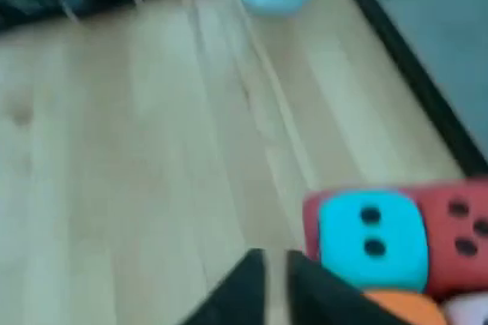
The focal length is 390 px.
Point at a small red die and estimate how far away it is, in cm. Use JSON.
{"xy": [482, 230], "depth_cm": 29.1}
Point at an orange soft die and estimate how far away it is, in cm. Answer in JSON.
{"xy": [419, 311], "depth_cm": 26.4}
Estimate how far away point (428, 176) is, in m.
0.401
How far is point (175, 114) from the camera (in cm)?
49.2
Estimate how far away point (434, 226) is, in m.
0.293
